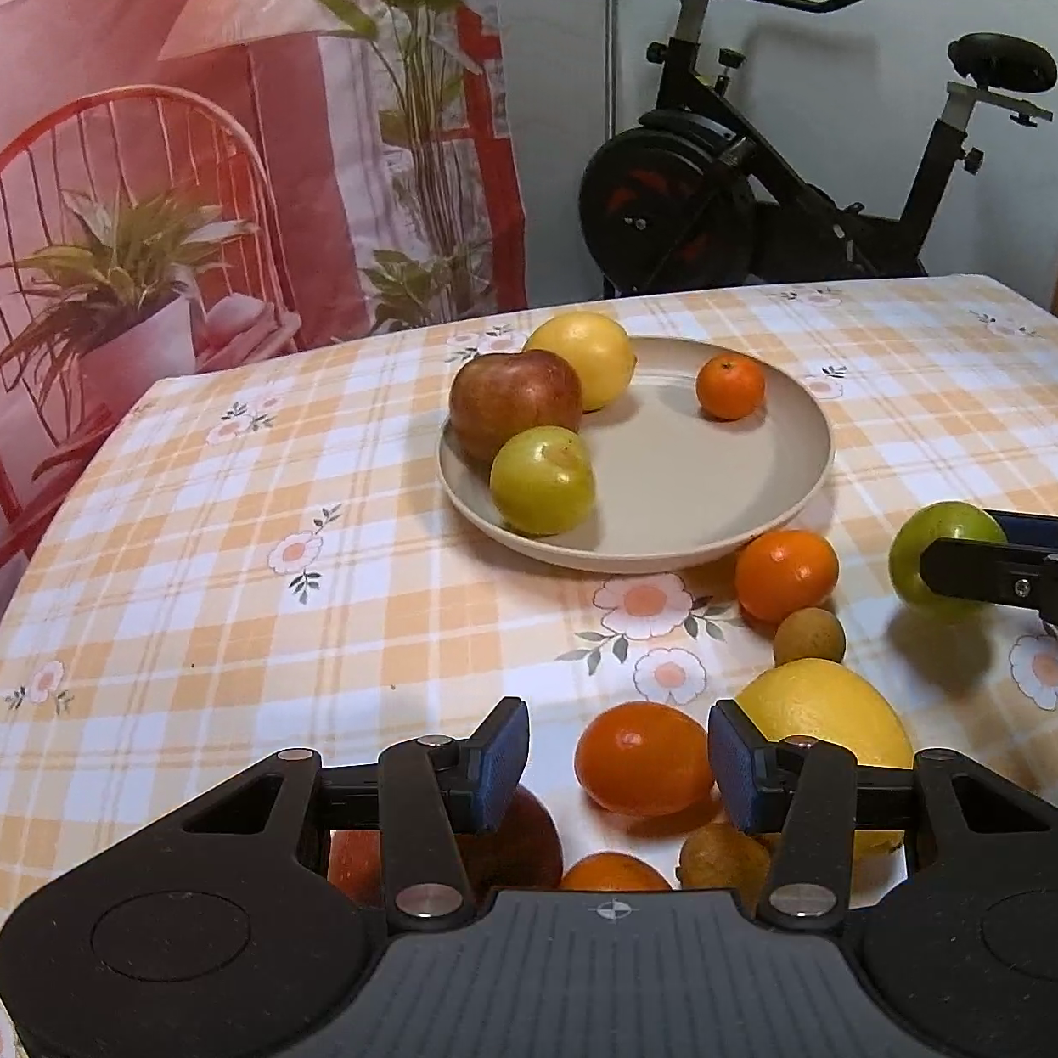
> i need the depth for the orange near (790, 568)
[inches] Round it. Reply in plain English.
Relative to the camera, the orange near (790, 568) sits at a depth of 9 in.
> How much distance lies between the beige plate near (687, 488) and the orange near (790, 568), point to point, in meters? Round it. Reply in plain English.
The distance separating the beige plate near (687, 488) and the orange near (790, 568) is roughly 0.09 m.
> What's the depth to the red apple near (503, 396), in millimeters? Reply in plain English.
The distance from the camera to the red apple near (503, 396) is 280 mm.
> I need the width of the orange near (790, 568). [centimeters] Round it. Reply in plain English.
The true width of the orange near (790, 568) is 4 cm.
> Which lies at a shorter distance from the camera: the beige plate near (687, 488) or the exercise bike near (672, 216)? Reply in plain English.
Of the beige plate near (687, 488) and the exercise bike near (672, 216), nearest the camera position is the beige plate.
